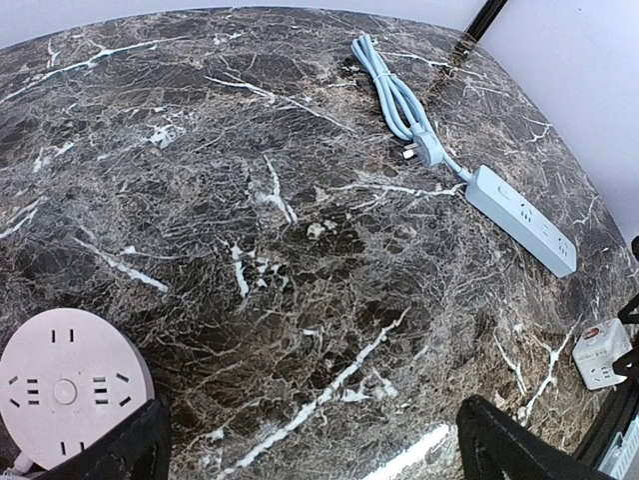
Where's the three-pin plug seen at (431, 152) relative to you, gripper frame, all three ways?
right by 11.8 cm, then up by 3.7 cm, then forward by 27.0 cm
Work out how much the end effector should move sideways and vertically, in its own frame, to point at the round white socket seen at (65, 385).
left by 14.1 cm, then down by 4.7 cm
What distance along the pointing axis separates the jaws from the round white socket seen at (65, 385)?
3.8 cm
